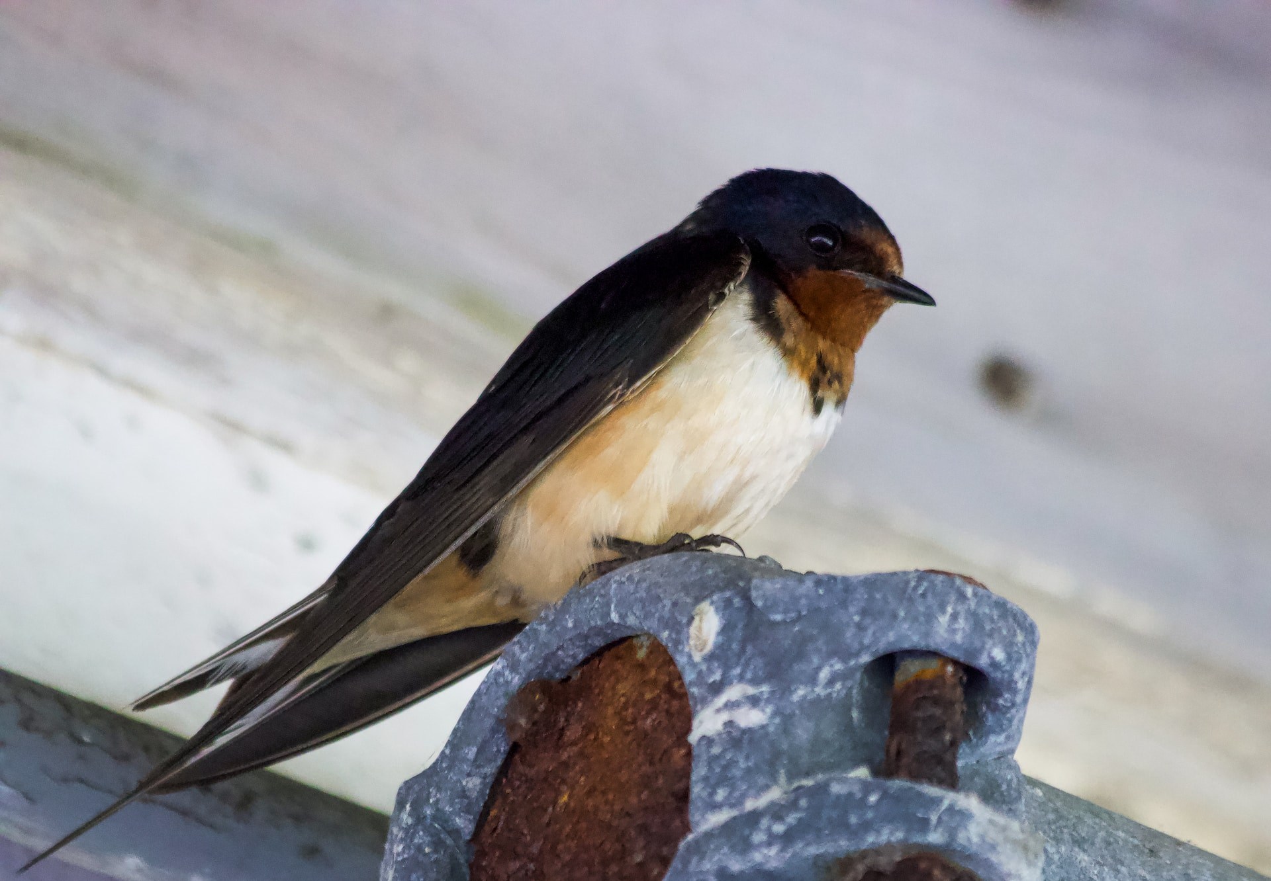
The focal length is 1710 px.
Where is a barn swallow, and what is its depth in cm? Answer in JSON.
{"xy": [576, 467], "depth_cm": 25.5}
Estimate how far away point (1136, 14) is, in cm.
24.7
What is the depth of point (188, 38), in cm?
26.3
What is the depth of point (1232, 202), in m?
0.262
